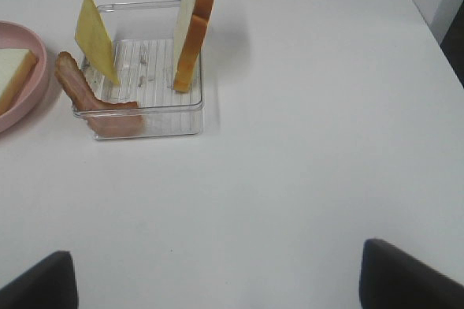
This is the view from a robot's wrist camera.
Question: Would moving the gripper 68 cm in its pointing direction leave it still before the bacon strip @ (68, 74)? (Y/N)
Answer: N.

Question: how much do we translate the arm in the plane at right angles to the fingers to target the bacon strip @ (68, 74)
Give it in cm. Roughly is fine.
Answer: Left: 13 cm / up: 2 cm.

